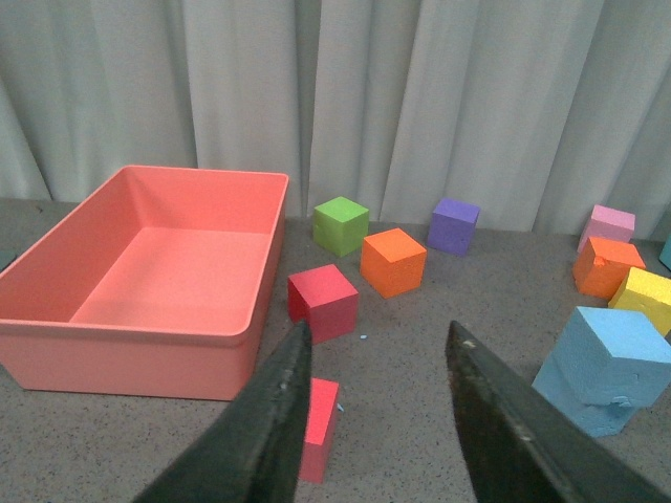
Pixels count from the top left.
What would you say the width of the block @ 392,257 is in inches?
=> A grasp on the block @ 392,257 requires a jaw opening of about 3.8 inches.
